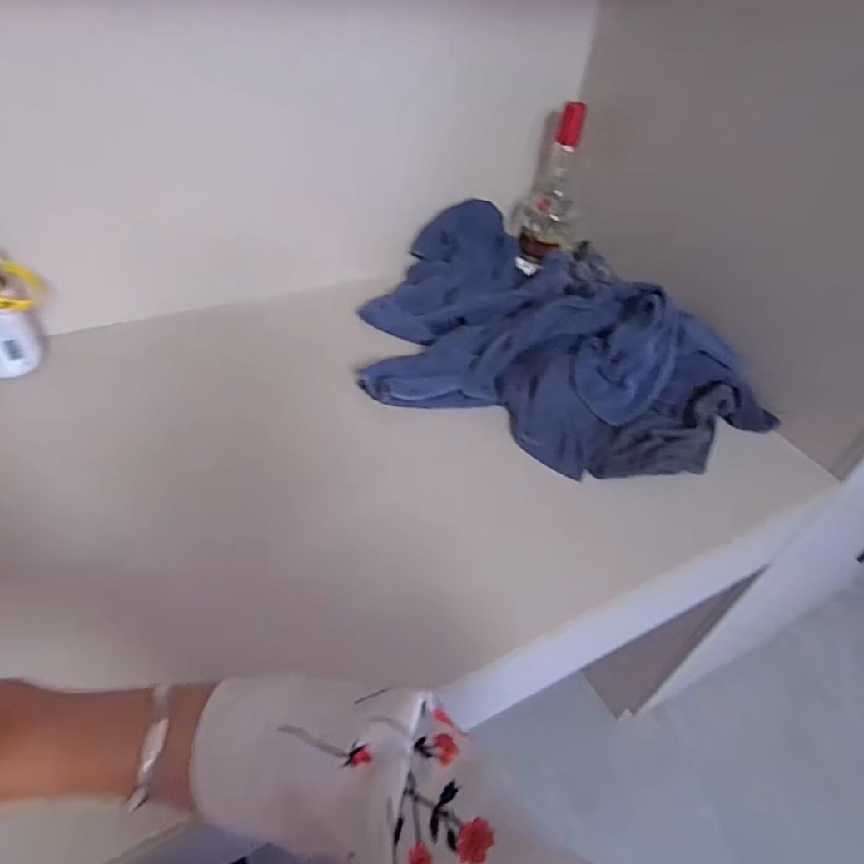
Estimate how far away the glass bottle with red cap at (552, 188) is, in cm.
87.9
